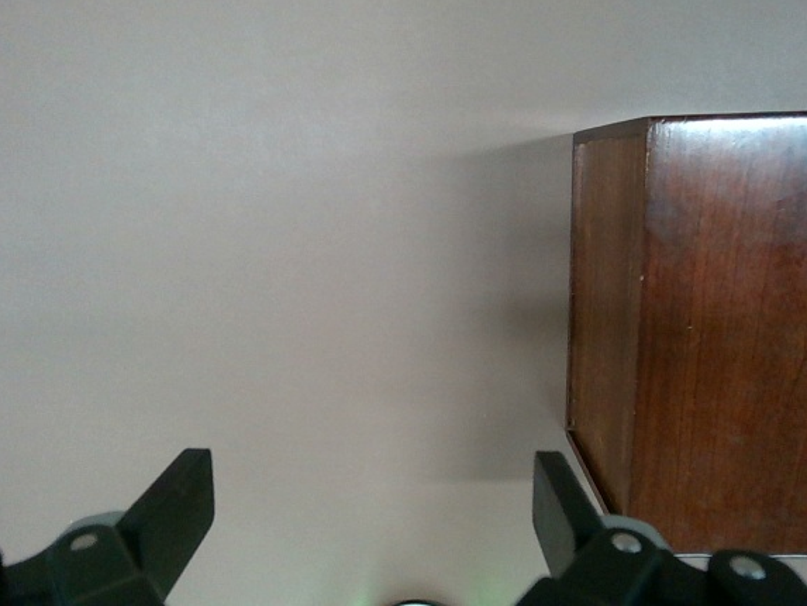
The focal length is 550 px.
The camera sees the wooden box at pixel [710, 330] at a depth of 39.9 cm.
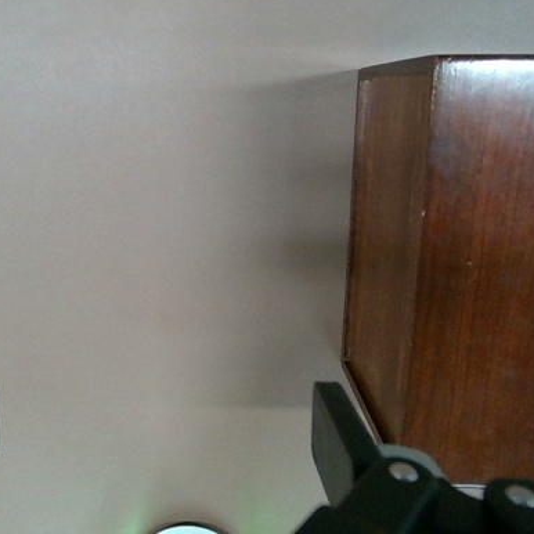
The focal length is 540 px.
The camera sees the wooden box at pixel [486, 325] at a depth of 40.8 cm.
